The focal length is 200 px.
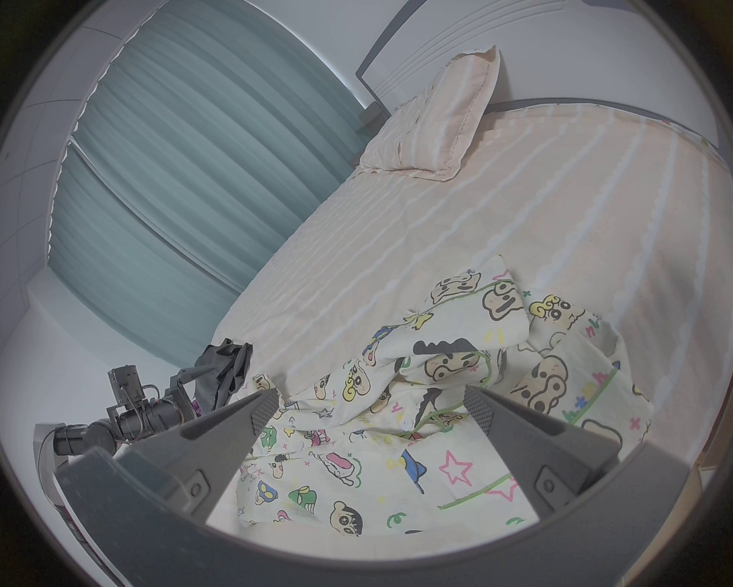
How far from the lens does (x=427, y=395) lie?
0.165 meters

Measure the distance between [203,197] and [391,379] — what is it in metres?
1.721

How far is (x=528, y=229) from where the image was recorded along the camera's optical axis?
0.193 m

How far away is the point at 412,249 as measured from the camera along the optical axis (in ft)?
1.036

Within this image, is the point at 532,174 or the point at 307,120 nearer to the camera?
the point at 532,174

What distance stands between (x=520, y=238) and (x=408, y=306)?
166mm

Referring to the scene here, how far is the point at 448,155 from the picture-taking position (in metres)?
0.374

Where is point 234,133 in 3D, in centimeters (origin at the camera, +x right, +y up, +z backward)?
(-89.3, 108.3, -94.6)

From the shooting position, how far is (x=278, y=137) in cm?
106.5

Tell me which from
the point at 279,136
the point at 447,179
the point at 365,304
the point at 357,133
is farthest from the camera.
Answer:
the point at 357,133

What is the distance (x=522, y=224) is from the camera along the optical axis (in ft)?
0.657

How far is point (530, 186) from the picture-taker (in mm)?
216

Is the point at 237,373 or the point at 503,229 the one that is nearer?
the point at 503,229

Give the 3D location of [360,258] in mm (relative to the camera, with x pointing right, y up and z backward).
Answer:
(-12, 75, -411)

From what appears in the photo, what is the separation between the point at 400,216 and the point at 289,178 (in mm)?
1241

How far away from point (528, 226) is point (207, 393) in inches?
34.36

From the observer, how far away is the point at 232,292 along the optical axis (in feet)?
5.146

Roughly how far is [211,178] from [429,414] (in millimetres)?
1737

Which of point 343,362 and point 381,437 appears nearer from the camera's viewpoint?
point 381,437

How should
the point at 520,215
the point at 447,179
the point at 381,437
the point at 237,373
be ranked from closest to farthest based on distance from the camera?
1. the point at 381,437
2. the point at 520,215
3. the point at 447,179
4. the point at 237,373

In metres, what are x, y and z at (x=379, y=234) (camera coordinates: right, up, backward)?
(0.030, 0.128, -0.415)

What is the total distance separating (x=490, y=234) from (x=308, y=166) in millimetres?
1437

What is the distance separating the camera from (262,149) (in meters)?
1.078
